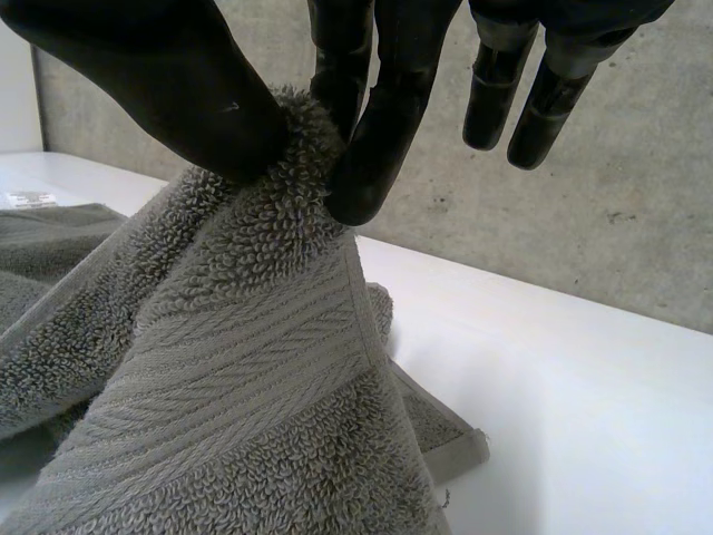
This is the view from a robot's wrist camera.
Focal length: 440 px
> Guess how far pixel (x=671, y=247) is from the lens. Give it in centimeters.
Roughly 49.2 centimeters
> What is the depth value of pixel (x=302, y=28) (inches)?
Roughly 23.1 inches
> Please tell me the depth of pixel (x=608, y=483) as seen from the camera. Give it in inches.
Roughly 11.0 inches
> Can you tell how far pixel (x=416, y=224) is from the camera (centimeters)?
Roughly 60.6 centimeters
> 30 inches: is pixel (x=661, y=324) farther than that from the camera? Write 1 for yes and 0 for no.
0
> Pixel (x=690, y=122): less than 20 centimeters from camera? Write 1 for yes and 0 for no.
0
